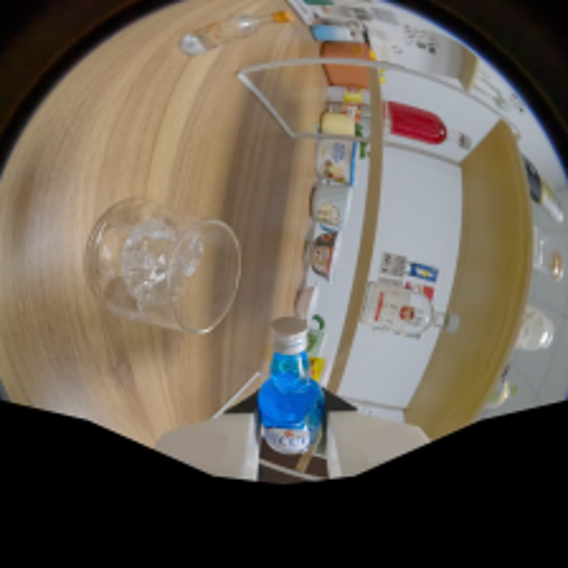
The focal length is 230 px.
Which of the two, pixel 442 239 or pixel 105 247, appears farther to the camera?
pixel 442 239

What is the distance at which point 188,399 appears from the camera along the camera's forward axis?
229 mm

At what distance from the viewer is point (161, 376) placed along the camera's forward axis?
0.597 ft

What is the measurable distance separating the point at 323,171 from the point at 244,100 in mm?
369

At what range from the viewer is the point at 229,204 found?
0.237 metres

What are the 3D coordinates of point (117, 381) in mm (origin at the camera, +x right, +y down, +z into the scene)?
(-137, 79, 129)

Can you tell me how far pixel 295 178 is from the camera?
416 millimetres

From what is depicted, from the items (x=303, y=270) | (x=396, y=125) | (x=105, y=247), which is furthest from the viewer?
(x=303, y=270)

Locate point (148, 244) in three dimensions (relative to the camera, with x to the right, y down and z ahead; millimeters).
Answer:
(-64, -19, 89)

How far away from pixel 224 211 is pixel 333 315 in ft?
6.378

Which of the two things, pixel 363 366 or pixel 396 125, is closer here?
pixel 396 125

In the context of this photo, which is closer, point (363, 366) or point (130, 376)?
point (130, 376)

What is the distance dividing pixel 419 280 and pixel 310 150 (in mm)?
1744

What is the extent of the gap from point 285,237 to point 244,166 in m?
0.204

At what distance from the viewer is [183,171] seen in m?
0.160

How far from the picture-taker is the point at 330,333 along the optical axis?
2.096 m

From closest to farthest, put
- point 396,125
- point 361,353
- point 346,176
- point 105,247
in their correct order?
point 105,247, point 396,125, point 346,176, point 361,353

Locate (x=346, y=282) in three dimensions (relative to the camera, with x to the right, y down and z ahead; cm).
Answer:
(56.8, -2.6, 197.9)

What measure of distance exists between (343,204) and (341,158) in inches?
4.75

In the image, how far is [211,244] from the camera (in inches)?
5.34

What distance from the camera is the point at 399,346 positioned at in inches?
73.98

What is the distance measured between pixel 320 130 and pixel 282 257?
1.285 ft

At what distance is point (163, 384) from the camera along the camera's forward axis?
18.6 cm
